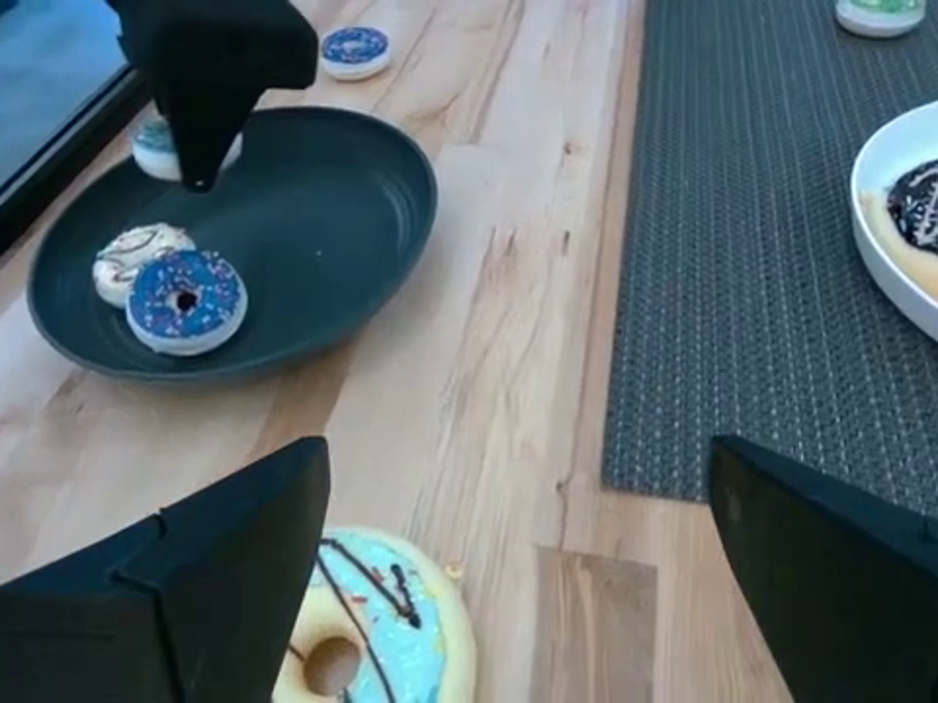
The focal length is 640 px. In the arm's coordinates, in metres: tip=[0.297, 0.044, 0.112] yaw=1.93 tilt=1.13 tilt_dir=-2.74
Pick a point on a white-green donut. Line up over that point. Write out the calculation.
White-green donut: pixel (364, 635)
Where the gripper would land: (534, 677)
Error right in the image ≈ -0.046 m
Error up in the image ≈ 0.003 m
Image right, in the arm's axes = (cos(yaw), sin(yaw)) = (cos(1.93), sin(1.93)) = (-0.352, 0.936)
Image up, in the arm's axes = (-sin(yaw), cos(yaw)) = (-0.936, -0.352)
Move = error right × image right + error up × image up = -0.046 × (-0.352, 0.936) + 0.003 × (-0.936, -0.352) = (0.013, -0.044) m
New position = tip + move = (0.297, 0.044) + (0.013, -0.044) = (0.310, 0.000) m
Length of the move = √(0.013² + (-0.044)²) = 0.046 m
Already lined up (within 0.02 m)? 0.046 ≥ 0.02, so no
